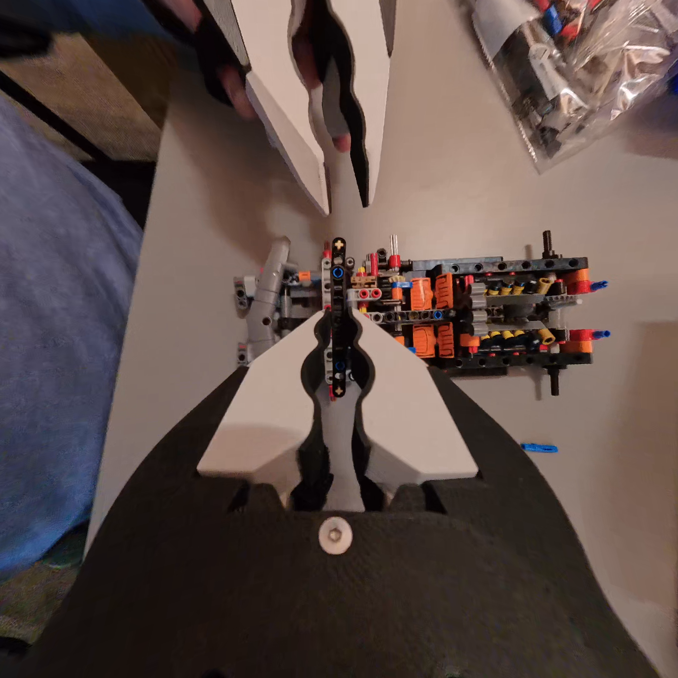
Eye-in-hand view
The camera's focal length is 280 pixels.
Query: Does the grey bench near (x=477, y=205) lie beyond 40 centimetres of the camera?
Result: no
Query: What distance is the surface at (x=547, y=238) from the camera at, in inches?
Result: 8.1 inches or so.
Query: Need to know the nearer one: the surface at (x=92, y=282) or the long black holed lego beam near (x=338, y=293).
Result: The long black holed lego beam near (x=338, y=293) is closest.
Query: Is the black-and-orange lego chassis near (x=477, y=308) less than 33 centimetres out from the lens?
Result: yes
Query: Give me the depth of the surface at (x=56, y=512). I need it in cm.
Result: About 21.8 centimetres.
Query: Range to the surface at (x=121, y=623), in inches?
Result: It's about 1.6 inches away.
